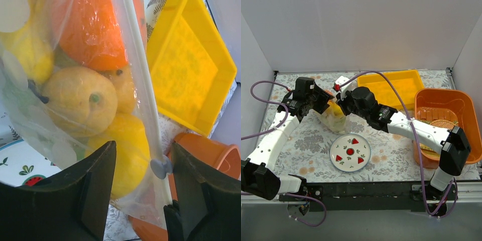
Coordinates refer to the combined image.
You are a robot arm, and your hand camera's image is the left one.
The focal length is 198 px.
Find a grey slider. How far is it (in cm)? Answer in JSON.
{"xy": [160, 166], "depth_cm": 13.4}
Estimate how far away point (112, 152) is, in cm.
13.4
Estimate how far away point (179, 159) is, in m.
0.114
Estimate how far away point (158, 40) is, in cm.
38.2
